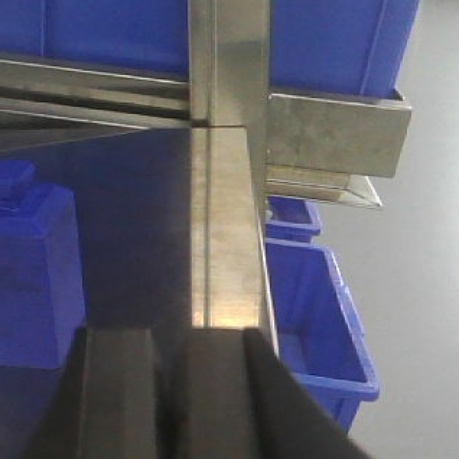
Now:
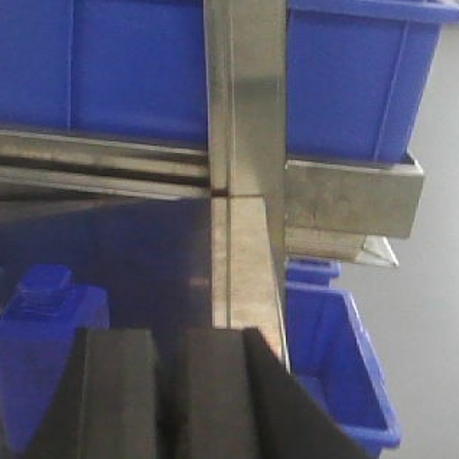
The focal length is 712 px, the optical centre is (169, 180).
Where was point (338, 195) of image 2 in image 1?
[323, 129]
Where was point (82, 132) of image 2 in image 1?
[57, 59]
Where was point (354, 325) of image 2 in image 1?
[334, 281]
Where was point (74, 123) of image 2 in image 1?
[48, 51]
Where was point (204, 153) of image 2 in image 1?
[184, 84]
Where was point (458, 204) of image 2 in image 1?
[440, 167]
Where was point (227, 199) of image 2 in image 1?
[207, 129]
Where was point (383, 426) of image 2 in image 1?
[362, 379]
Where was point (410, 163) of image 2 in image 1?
[398, 99]
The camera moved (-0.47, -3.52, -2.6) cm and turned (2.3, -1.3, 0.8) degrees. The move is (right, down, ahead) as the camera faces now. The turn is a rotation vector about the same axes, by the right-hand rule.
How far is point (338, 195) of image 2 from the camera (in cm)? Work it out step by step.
Match in image 1: (323, 129)
Lens distortion: small
Corrected for the turn = (323, 129) rotated by (-2.3, 1.3, -0.8) degrees = (339, 155)
Shift in y = 155 - 195 = -40 px
Pixels from centre = 155 - 180 = -25 px
Depth = (focal length * move down - pixels from centre * move ahead) / shift = (712 * (-3.52) - (-25) * (-2.6)) / (-40) = (-2506.24 - 65) / (-40) = -2571.24 / (-40) = 64.3 cm
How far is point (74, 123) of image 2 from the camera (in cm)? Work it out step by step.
Match in image 1: (48, 51)
Lens distortion: small
Corrected for the turn = (48, 51) rotated by (-2.3, 1.3, -0.8) degrees = (64, 82)
Shift in y = 82 - 123 = -41 px
Pixels from centre = 82 - 180 = -98 px
Depth = (focal length * move down - pixels from centre * move ahead) / shift = (712 * (-3.52) - (-98) * (-2.6)) / (-41) = (-2506.24 - 254.8) / (-41) = -2761.04 / (-41) = 67.3 cm
